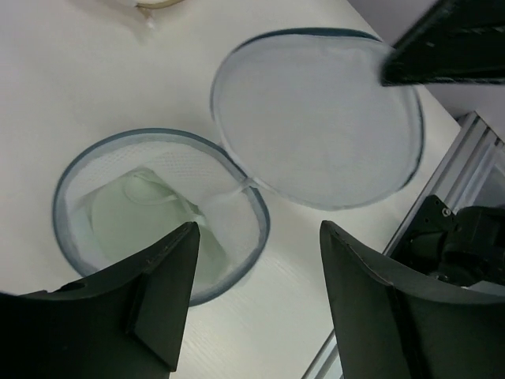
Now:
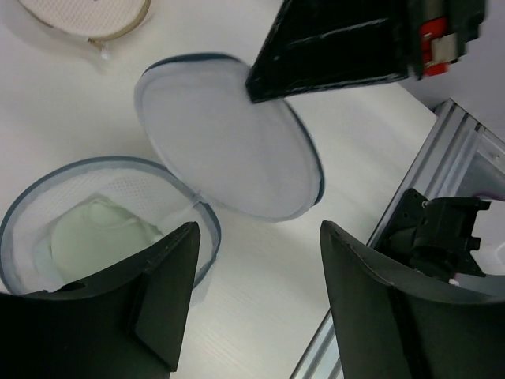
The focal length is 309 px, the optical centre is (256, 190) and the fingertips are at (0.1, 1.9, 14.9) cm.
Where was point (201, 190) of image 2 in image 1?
[254, 174]
